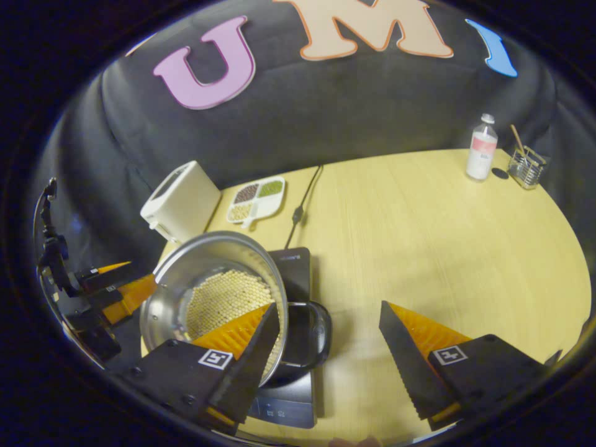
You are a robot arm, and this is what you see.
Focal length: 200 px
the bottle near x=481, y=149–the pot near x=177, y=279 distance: 0.65 metres
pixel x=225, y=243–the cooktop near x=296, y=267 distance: 0.11 metres
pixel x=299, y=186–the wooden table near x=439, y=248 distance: 0.36 metres
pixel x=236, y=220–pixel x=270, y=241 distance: 0.11 metres
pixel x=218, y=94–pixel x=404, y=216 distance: 0.53 metres
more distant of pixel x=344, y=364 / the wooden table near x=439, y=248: the wooden table near x=439, y=248
